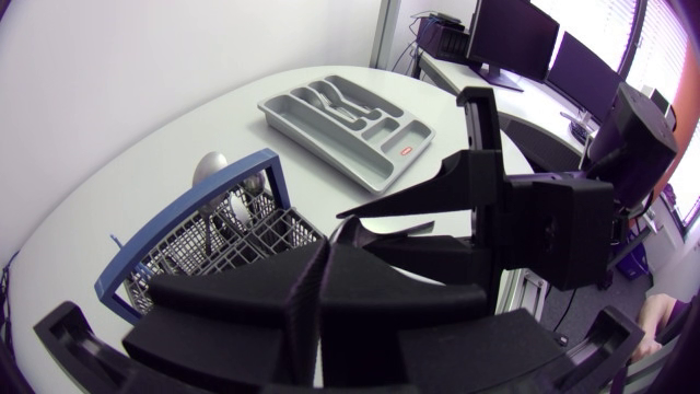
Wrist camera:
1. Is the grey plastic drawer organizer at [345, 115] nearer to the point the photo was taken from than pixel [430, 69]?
Yes.
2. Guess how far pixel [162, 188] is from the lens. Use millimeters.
Looks like 420 mm.
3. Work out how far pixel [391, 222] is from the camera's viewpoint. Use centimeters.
Roughly 42.9 cm from the viewpoint.
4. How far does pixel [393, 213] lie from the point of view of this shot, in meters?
Maybe 0.127 m.
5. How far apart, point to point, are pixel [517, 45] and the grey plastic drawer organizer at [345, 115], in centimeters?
About 111.8 cm.
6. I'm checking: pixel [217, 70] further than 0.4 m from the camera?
Yes.
